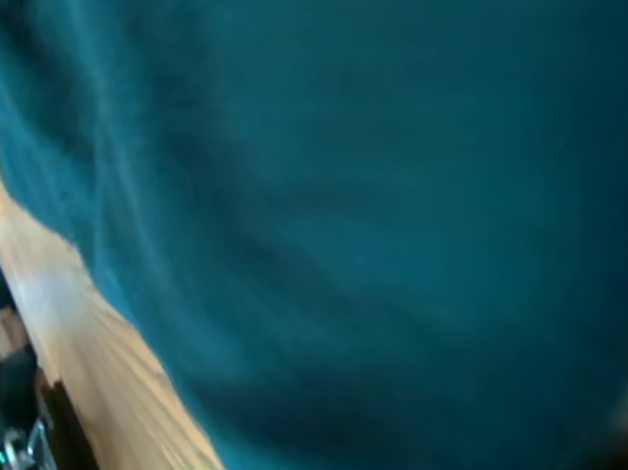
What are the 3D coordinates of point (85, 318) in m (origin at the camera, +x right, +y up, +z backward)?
(-0.144, -0.053, -0.339)

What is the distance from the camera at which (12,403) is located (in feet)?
5.029

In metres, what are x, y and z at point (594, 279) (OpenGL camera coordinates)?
(0.036, -0.006, -0.077)

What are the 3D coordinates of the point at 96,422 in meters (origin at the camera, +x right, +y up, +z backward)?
(-0.155, -0.134, -0.379)

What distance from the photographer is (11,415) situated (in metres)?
1.535

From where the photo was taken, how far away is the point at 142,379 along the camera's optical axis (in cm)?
26.7

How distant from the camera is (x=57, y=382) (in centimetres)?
47.5

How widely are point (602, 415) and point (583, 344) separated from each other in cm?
1.3

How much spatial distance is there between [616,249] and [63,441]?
0.454 meters

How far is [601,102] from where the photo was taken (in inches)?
2.70

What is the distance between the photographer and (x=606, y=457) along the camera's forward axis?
8.8 cm

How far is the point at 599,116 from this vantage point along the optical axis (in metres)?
0.069

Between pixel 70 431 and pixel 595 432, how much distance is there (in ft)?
1.461

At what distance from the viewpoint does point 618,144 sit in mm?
70

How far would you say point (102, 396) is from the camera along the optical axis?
0.341m
